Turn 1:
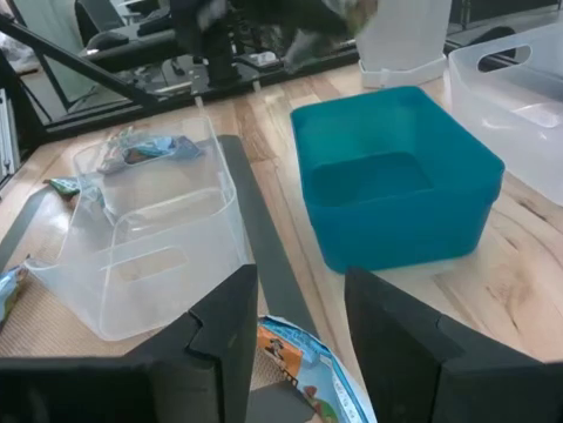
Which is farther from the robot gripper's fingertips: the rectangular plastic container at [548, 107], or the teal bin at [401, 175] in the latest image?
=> the rectangular plastic container
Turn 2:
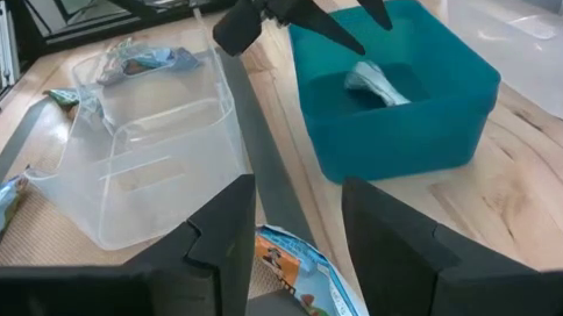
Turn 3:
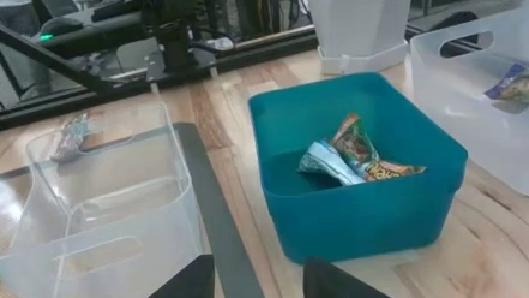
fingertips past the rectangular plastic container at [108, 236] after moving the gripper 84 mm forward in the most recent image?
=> no
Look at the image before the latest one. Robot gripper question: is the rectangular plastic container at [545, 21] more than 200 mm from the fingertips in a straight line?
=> yes
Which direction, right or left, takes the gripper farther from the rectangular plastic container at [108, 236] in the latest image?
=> right
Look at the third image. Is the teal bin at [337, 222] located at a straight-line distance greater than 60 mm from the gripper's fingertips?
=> yes
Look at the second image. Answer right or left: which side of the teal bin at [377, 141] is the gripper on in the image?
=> left
